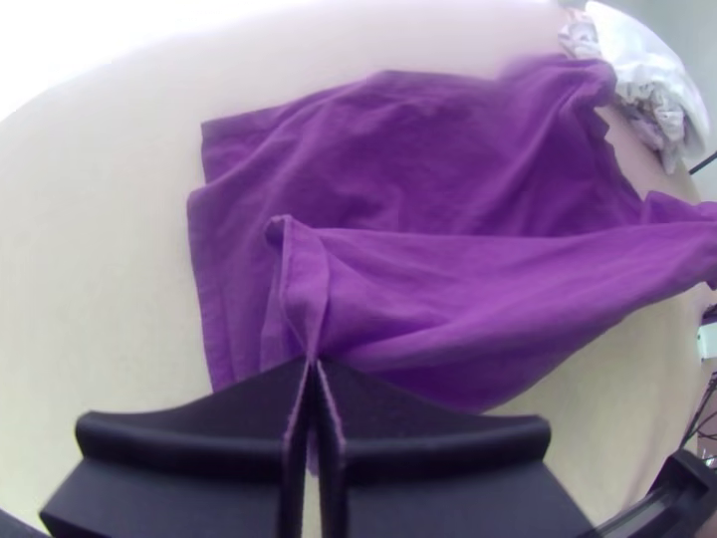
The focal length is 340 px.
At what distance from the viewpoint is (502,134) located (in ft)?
0.87

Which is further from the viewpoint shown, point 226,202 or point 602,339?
point 602,339

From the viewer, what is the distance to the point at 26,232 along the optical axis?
0.625 ft

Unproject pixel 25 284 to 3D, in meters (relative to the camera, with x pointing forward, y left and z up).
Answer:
(0.180, 0.267, -0.011)

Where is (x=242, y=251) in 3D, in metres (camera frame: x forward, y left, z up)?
(0.214, 0.075, 0.012)

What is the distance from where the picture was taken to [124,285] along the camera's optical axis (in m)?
0.20

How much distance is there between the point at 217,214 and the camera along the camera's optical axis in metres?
0.22

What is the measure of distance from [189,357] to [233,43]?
0.30 meters

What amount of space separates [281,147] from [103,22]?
1.246 feet

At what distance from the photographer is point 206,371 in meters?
0.20

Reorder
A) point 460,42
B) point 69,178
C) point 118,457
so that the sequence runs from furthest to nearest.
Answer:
point 460,42 > point 69,178 > point 118,457

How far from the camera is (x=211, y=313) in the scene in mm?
206

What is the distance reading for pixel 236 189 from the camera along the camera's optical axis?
222 mm

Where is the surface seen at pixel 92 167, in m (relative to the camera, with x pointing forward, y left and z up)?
(0.218, 0.222, 0.089)

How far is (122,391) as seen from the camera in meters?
0.18

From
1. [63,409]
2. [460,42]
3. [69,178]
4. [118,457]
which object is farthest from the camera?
[460,42]

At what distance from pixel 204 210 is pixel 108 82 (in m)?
0.22

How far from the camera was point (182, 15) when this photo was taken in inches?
11.45

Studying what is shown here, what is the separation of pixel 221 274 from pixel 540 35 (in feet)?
1.92

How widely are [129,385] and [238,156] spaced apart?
0.600 ft

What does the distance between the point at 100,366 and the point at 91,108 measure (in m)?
0.25

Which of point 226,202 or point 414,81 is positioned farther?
point 414,81
